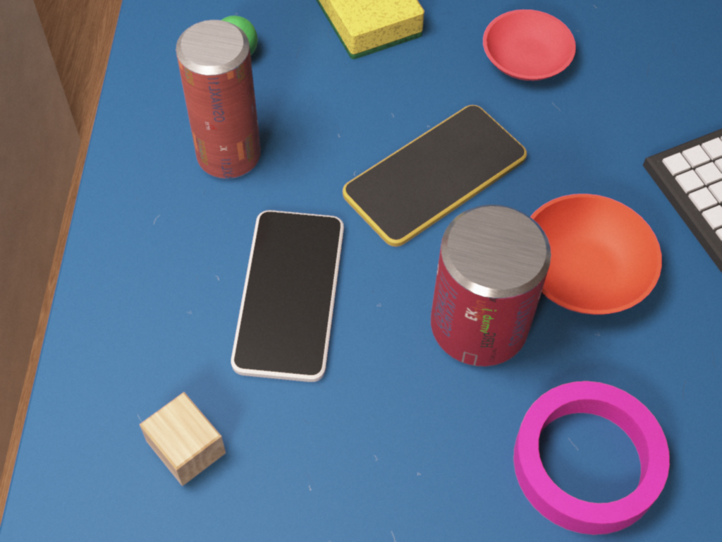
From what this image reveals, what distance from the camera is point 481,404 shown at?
780 mm

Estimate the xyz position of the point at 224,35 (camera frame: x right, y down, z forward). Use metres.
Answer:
(-0.099, -0.171, 0.781)

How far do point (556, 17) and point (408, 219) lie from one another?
267 mm

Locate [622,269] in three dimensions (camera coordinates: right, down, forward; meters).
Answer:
(0.203, -0.001, 0.835)

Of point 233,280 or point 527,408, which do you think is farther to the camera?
point 233,280

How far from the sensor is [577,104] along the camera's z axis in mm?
926

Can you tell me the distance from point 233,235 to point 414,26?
256 millimetres

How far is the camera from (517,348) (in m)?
0.79

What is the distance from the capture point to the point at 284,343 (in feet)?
2.60

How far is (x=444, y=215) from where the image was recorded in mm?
861

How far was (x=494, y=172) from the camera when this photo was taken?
877mm

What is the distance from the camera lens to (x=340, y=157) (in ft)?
2.93

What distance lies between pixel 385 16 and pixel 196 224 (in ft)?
0.82

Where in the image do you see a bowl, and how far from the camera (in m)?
[529, 44], 0.955 m

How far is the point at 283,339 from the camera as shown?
0.80m

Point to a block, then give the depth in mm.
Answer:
(182, 438), 727 mm

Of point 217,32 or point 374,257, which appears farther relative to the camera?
point 374,257

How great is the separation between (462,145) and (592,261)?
146 millimetres
